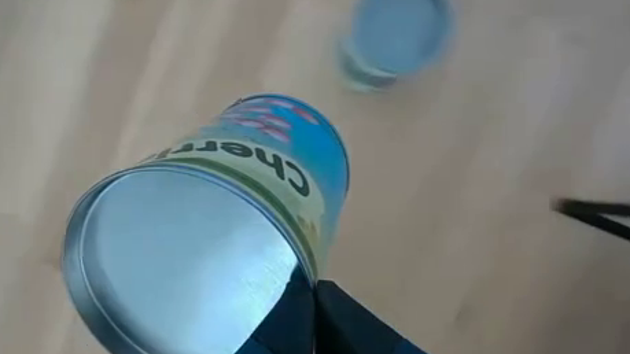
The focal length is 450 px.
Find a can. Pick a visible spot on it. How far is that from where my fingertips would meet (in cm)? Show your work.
Where the fingertips would meet: pixel (308, 300), depth: about 11.0 cm
Can: pixel (198, 227), depth: about 11.7 cm
Forward = object depth - fingertip depth = 11.7 - 11.0 = 0.7 cm
Right of the fingertips: about -2.8 cm
Down from the fingertips: about -1.8 cm
Straight-line distance = sqrt(forward^2 + right^2 + down^2) = sqrt(0.7^2 + (-2.8)^2 + (-1.8)^2) = 3.4 cm
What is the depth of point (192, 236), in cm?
11.7
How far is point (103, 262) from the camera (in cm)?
12.2
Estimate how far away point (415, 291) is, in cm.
39.0
